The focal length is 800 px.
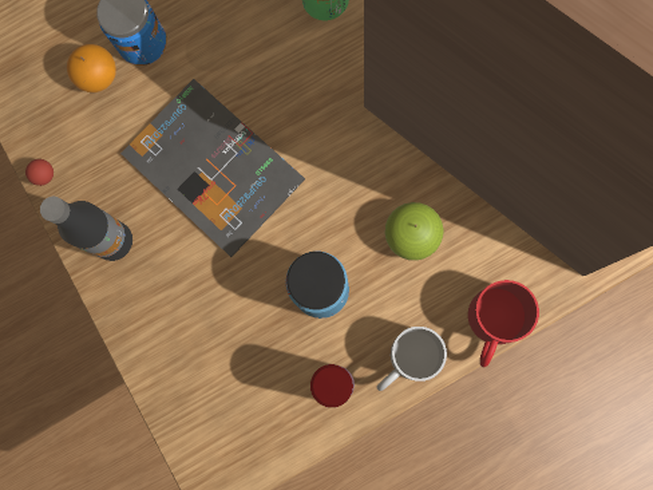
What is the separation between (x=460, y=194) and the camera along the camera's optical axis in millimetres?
1149

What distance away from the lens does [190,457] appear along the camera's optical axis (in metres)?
1.108

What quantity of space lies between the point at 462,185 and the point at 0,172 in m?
1.167

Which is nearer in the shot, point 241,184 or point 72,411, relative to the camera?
point 241,184

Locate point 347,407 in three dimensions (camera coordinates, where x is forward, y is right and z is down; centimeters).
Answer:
(110.9, 2.9, 22.6)

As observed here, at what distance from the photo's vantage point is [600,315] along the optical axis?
170.9cm

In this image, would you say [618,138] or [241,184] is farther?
[241,184]

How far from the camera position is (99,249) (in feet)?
3.503

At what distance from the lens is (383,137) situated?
116.8 cm

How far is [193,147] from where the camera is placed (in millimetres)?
1170

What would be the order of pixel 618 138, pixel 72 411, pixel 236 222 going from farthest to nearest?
pixel 72 411 > pixel 236 222 > pixel 618 138

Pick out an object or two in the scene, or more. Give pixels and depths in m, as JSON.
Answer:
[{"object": "can", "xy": [332, 386], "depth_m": 0.982}, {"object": "book", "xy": [213, 168], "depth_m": 1.163}]

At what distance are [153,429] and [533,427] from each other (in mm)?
887

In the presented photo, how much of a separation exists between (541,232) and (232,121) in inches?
18.49

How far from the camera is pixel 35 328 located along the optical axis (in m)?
1.760

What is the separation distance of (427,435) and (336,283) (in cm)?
79.0

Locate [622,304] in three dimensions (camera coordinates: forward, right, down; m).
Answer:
(1.710, 0.629, 0.126)

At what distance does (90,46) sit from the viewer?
1152 mm
